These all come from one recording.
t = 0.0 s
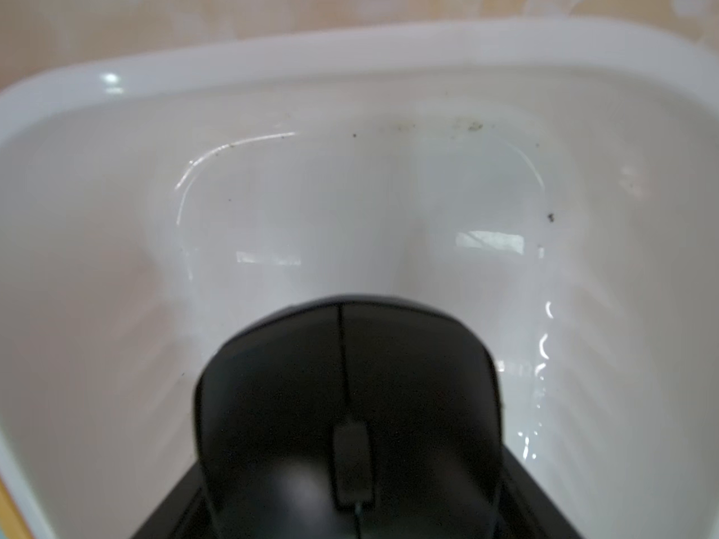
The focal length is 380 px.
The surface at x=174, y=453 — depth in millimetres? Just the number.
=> 152
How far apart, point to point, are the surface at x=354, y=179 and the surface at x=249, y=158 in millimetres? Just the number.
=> 33
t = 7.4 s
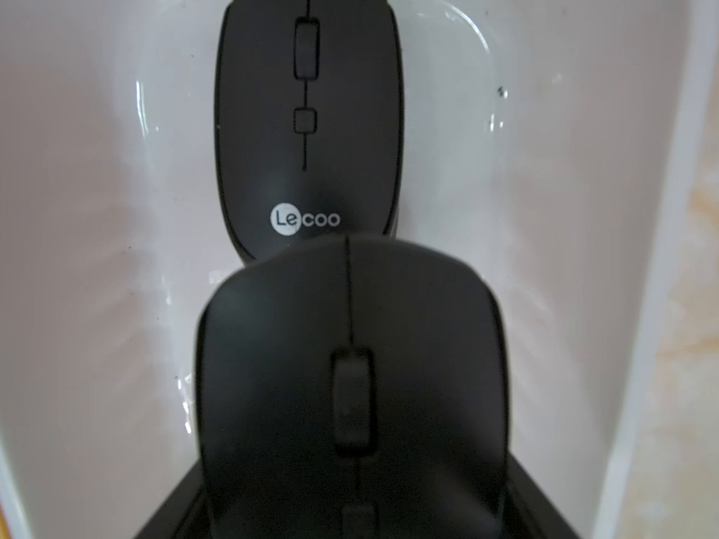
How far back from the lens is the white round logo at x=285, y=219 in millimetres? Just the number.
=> 113
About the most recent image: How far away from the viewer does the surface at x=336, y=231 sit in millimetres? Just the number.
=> 115
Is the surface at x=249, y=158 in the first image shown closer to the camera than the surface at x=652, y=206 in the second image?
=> no
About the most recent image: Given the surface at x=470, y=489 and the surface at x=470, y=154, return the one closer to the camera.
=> surface at x=470, y=489
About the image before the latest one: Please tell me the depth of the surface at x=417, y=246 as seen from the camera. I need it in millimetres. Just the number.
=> 128
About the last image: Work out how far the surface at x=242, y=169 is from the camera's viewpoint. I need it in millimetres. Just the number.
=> 111
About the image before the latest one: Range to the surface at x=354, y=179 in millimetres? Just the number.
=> 119
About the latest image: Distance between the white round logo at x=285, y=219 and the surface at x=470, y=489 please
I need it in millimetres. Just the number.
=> 79
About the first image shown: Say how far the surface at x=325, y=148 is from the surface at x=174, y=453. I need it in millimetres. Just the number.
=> 124
